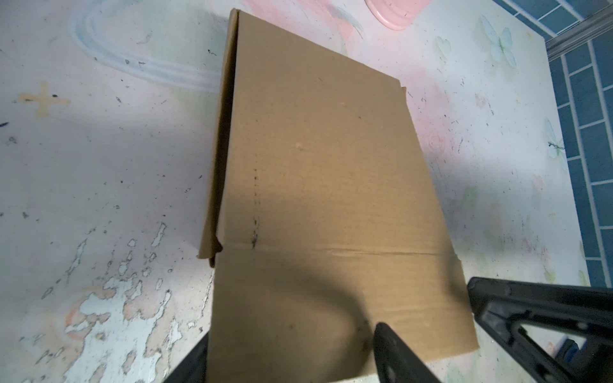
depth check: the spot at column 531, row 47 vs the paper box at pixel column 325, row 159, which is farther Between the spot at column 531, row 47 and the paper box at pixel column 325, row 159, the object deeper in the scene is the spot at column 531, row 47.
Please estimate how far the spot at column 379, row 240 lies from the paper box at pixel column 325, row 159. The distance separating the spot at column 379, row 240 and the paper box at pixel column 325, row 159 is roughly 5.3 cm.
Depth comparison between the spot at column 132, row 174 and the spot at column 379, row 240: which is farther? Of the two, the spot at column 132, row 174 and the spot at column 379, row 240, the farther is the spot at column 132, row 174.
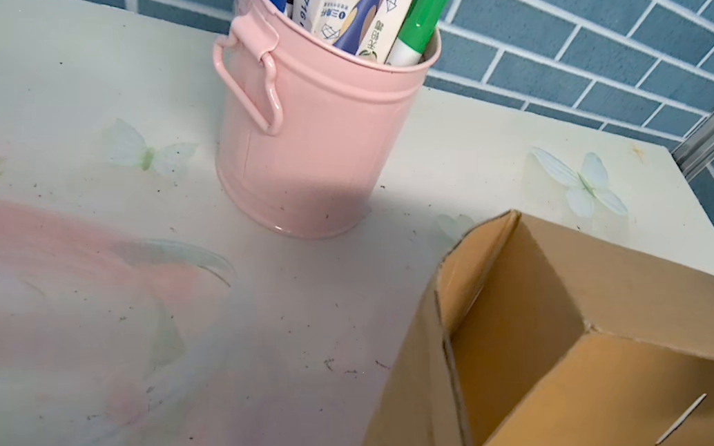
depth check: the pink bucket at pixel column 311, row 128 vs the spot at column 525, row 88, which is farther Between the pink bucket at pixel column 311, row 128 and the spot at column 525, row 88, the object deeper in the scene is the spot at column 525, row 88.
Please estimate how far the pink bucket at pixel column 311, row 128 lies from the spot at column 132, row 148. The distance separating the pink bucket at pixel column 311, row 128 and the spot at column 132, row 148 is roughly 11.9 cm.
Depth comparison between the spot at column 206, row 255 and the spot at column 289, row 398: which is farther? Of the two, the spot at column 206, row 255 and the spot at column 289, row 398, the farther is the spot at column 206, row 255.
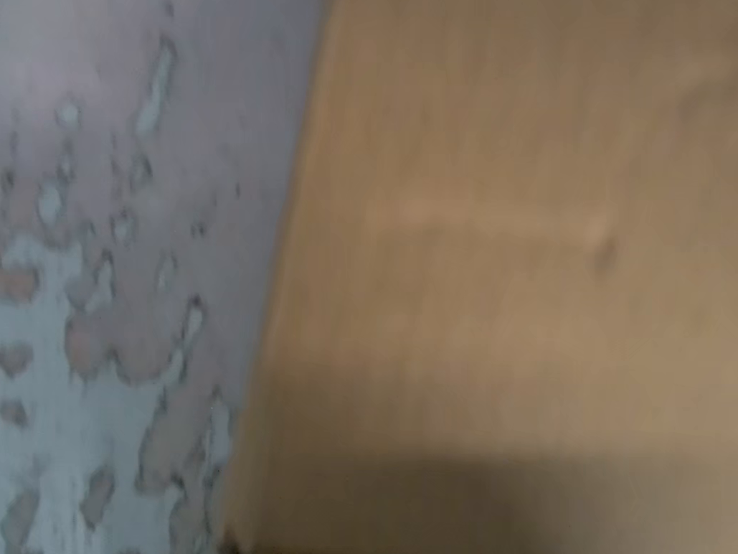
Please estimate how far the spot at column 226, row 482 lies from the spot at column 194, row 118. The distance separating the spot at column 226, row 482 and the spot at column 194, row 118 is roughly 7.0 cm.
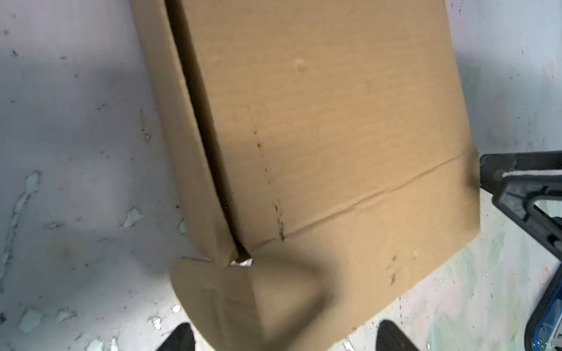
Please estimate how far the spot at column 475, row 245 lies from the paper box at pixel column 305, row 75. The distance separating the spot at column 475, row 245 and the paper box at pixel column 305, row 75 is roughly 27.3 cm.
